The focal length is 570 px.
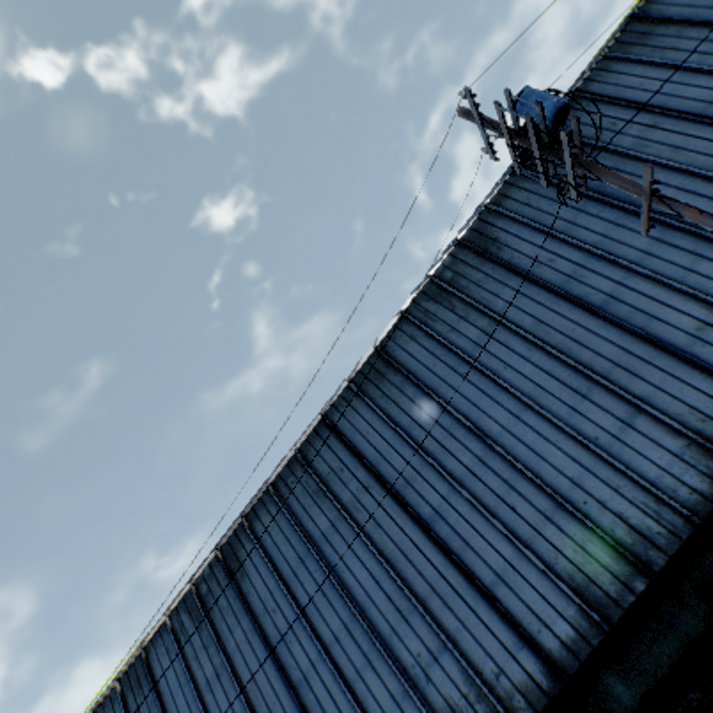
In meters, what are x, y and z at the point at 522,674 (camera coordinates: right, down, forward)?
(3.61, 6.95, 13.04)

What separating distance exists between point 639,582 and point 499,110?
32.7ft

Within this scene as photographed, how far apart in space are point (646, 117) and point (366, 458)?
12.6 meters

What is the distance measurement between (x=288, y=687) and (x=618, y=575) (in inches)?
362

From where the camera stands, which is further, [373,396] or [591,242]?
[373,396]

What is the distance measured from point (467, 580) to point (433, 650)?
1.83 metres

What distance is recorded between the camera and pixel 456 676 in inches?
542

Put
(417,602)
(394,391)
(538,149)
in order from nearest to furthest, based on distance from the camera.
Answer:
(538,149), (417,602), (394,391)

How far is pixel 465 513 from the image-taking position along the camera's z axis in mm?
15005

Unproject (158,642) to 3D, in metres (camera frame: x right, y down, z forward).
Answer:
(-6.66, 9.56, 19.19)

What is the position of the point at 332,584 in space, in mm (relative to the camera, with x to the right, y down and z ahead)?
(-709, 6404, 16383)

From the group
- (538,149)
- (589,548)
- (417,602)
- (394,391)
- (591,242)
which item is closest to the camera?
(538,149)

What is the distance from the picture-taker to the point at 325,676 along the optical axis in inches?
611

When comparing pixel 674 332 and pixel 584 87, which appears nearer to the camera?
pixel 674 332

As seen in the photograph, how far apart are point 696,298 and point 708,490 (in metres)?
4.43

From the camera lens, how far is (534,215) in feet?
55.9

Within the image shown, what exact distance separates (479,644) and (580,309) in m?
8.64

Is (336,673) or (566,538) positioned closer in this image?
(566,538)

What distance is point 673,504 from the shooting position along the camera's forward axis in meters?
12.5

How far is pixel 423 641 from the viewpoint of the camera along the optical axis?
1446 cm

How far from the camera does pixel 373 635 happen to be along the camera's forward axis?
15079 millimetres

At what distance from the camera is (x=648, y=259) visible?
48.3 feet

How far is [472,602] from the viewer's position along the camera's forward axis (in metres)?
14.1
